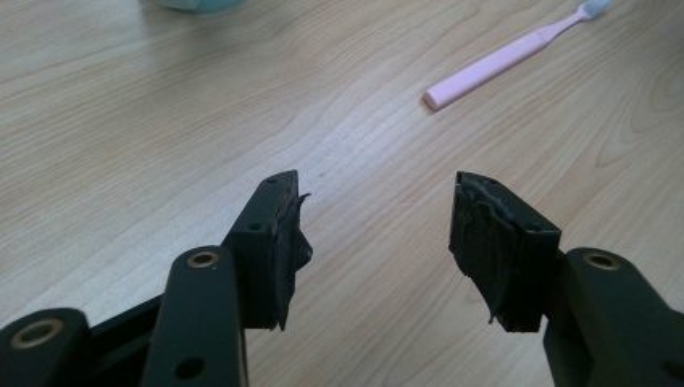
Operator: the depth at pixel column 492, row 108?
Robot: 215 millimetres
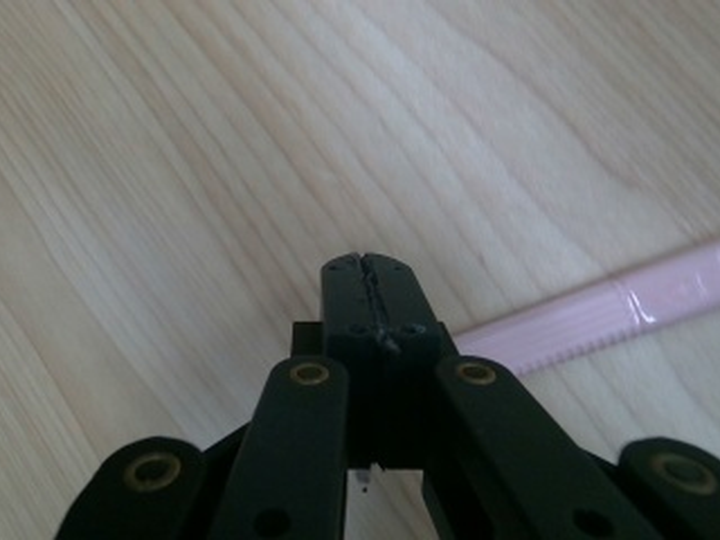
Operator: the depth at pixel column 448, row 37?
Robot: 113 millimetres
